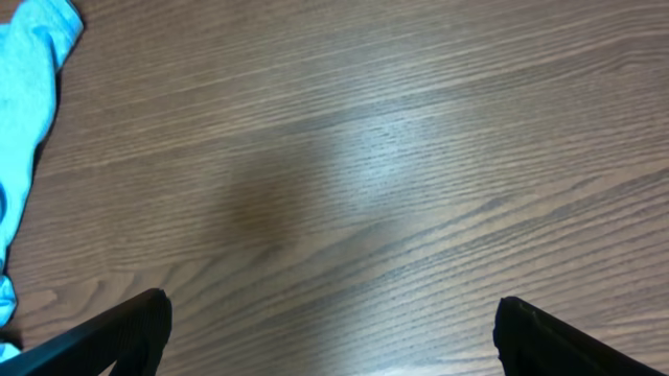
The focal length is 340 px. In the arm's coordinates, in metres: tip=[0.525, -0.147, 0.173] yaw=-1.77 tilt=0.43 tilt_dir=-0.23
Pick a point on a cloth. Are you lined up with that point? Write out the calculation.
Cloth: pixel (38, 37)
Where the gripper would land: (330, 226)
Offset right in the image ≈ -0.217 m
Offset up in the image ≈ 0.138 m
Image right, in the arm's axes = (cos(yaw), sin(yaw)) = (cos(-1.77), sin(-1.77)) = (-0.198, -0.980)
Image up, in the arm's axes = (-sin(yaw), cos(yaw)) = (0.980, -0.198)
Move = offset right * image right + offset up * image up = -0.217 * (-0.198, -0.980) + 0.138 * (0.980, -0.198) = (0.178, 0.185) m
Target = tip + move = (0.525, -0.147) + (0.178, 0.185) = (0.703, 0.038) m
Length of the move = sqrt(0.178^2 + 0.185^2) = 0.257 m
Lined up (within 0.02 m)? 0.257 >= 0.02, so no
